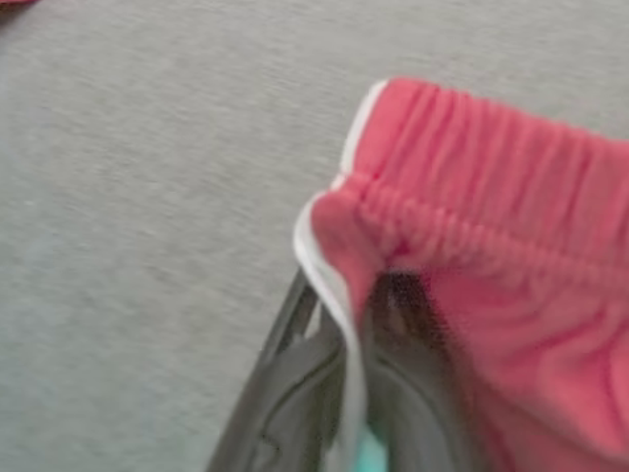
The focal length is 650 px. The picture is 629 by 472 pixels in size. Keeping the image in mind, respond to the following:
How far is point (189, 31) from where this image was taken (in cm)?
24.5

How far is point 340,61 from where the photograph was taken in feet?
0.709

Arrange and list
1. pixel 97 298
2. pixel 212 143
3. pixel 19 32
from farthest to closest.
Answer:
pixel 19 32, pixel 212 143, pixel 97 298

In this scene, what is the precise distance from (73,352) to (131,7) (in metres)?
0.163

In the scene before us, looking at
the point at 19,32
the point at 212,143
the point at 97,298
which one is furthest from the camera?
the point at 19,32

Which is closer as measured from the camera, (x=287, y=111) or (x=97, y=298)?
(x=97, y=298)

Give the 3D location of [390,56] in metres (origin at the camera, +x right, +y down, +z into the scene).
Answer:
(0.025, -0.060, 0.214)

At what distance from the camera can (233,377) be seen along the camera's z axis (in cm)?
14.7

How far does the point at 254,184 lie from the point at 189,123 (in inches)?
1.52

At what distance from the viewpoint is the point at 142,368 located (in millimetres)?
154

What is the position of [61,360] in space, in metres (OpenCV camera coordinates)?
(-0.060, 0.029, 0.160)

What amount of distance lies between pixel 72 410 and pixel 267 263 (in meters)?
0.055

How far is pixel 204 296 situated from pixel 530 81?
11.6 cm

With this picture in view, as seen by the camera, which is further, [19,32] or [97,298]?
[19,32]

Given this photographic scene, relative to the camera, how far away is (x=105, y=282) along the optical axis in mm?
172

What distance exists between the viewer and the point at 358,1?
0.244 meters

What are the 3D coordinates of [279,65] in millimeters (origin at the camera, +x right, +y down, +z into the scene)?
(-12, -58, 221)

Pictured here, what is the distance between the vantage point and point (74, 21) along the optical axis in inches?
10.47

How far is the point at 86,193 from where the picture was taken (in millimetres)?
195

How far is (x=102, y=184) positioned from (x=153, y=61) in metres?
0.061

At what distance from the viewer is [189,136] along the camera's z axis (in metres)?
0.203

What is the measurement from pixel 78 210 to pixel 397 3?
136 millimetres
